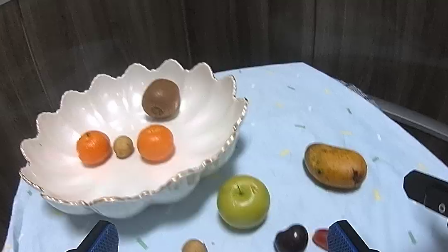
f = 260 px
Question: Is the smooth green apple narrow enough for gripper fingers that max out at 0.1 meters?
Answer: yes

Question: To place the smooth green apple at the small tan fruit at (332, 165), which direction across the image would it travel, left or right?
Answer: right

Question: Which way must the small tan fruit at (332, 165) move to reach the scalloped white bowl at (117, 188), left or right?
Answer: left

